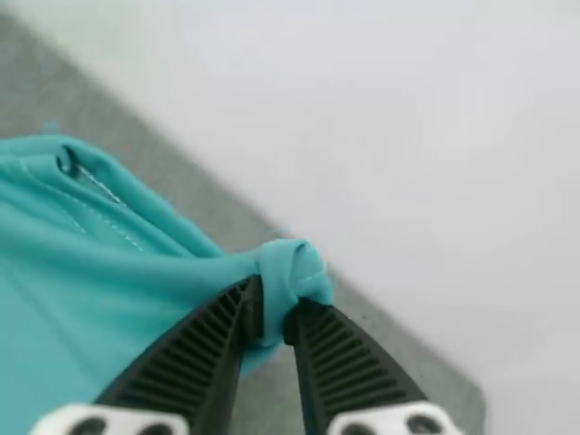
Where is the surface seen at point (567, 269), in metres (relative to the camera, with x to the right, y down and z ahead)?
(0.311, 0.059, 0.474)

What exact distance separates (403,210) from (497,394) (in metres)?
0.332

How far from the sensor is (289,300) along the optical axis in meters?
0.121

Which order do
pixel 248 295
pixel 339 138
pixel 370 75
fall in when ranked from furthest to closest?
pixel 339 138 → pixel 370 75 → pixel 248 295

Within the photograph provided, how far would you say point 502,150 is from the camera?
1.321 feet

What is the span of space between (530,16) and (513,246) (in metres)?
0.249

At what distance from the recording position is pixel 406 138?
420 millimetres

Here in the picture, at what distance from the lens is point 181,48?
383 millimetres

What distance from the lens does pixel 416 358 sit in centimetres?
51.4

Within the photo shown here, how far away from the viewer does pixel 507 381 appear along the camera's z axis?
591 mm

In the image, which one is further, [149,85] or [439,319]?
[439,319]

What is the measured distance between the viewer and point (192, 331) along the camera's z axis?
3.94 inches

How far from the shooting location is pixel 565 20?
12.75 inches

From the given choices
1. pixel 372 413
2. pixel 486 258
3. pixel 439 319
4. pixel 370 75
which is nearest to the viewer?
pixel 372 413

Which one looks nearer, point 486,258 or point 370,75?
point 370,75

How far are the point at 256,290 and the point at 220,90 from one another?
32.9cm

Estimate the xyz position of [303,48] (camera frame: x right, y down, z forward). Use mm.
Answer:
(4, -155, 374)

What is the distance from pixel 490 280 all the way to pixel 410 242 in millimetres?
115

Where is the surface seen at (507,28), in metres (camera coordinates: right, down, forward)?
(0.170, -0.155, 0.335)

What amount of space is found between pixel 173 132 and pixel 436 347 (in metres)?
0.432

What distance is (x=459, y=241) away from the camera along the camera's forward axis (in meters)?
0.486

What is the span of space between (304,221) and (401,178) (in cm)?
12.0

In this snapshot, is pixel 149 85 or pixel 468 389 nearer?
pixel 149 85
